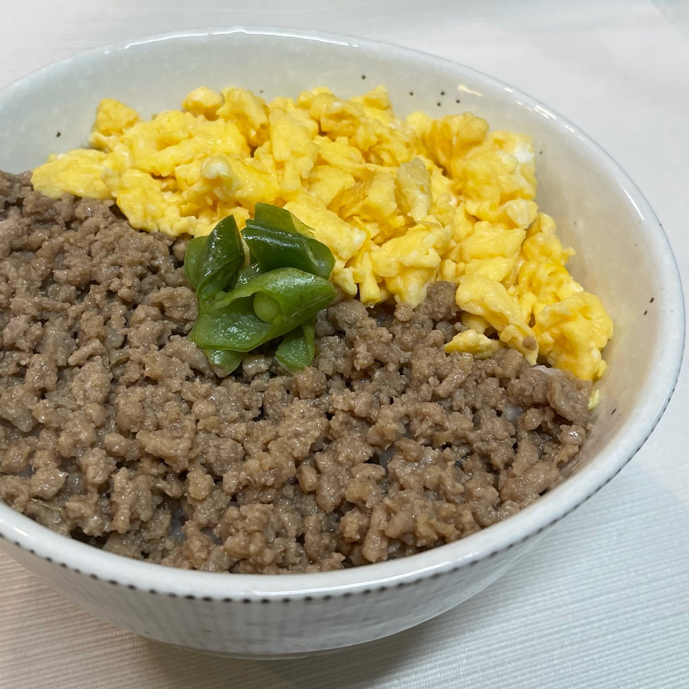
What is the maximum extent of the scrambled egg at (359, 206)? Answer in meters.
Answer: 0.107
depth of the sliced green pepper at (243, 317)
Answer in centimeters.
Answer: 16.4
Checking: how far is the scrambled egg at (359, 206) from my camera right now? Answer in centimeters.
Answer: 18.1
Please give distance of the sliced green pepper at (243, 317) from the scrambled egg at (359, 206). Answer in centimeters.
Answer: 3.4
